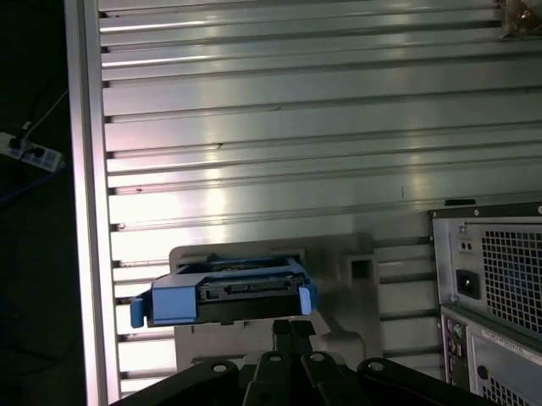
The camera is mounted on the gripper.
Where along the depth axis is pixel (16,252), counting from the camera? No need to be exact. 46 inches.
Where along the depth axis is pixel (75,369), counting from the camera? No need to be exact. 46 inches.
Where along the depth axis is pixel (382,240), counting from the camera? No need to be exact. 15 inches.
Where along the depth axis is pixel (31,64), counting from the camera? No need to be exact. 48 inches.
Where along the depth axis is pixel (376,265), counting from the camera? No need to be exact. 13 inches.
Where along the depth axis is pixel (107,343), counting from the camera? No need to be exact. 14 inches.
